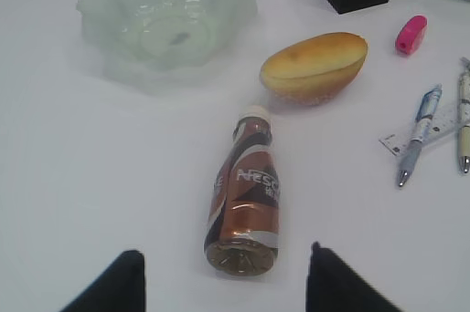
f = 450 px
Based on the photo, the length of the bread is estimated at 10.7 cm.
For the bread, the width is 6.6 cm.
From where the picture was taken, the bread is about 44.4 cm away.
